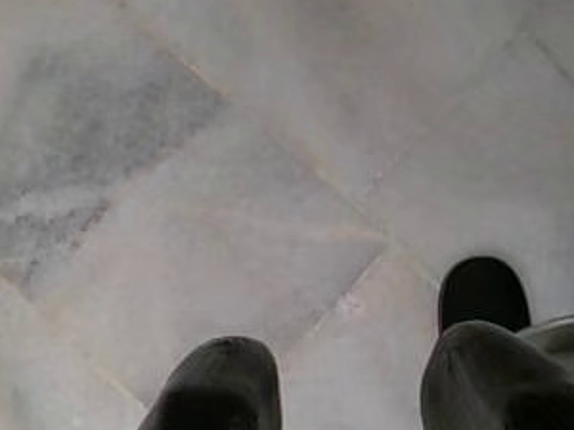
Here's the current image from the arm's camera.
- depth of pixel 16,262 (meters): 0.70
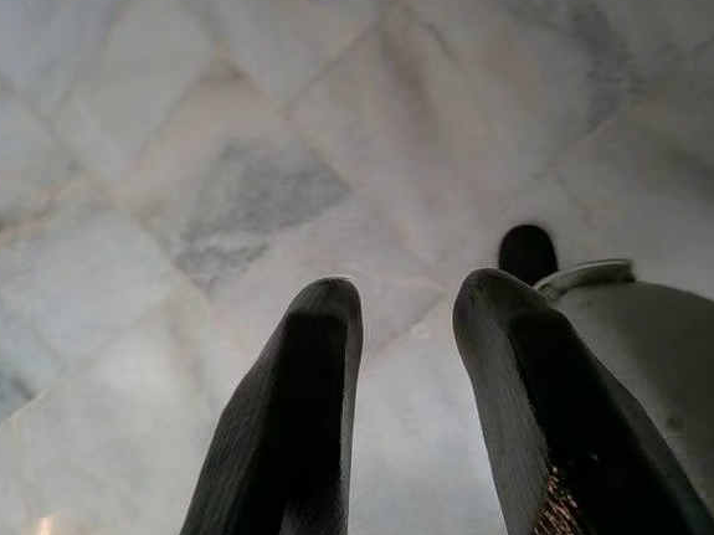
- depth of pixel 312,219 (meters): 0.67
